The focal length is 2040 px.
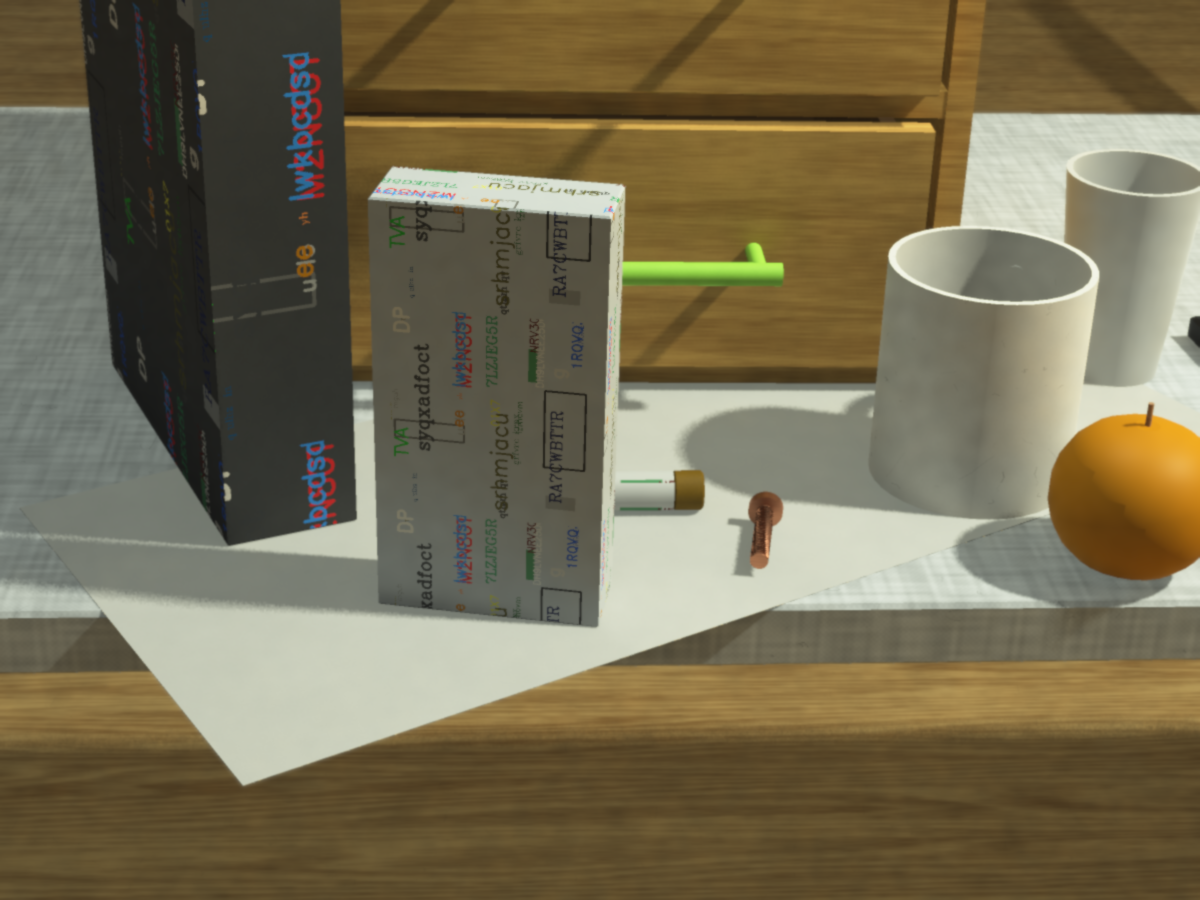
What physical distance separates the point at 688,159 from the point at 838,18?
94mm

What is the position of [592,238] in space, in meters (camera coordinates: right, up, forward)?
(-0.003, 0.077, 0.744)

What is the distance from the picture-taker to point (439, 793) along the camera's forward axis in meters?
2.013

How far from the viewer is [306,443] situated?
33.99 inches

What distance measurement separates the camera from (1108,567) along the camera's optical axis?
2.774ft

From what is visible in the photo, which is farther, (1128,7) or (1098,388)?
(1128,7)

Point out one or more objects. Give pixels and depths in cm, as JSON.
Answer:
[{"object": "cup", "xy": [1131, 252], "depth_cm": 99.4}, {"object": "bolt", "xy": [764, 521], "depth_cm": 87.8}]

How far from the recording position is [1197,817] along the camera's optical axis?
6.599 ft

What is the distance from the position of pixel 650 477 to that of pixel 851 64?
21.6 cm

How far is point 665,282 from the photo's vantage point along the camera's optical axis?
3.114 ft

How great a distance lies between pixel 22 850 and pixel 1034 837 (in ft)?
3.161

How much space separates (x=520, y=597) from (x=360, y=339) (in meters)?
0.225

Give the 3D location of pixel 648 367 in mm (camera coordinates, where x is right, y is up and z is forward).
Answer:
(24, 41, 1021)

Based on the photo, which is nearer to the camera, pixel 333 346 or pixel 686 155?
pixel 333 346

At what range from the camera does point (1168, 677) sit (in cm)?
223.3

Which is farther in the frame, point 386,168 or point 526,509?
point 386,168

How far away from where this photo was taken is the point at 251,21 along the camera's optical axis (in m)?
0.774

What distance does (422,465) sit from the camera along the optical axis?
79.8 cm
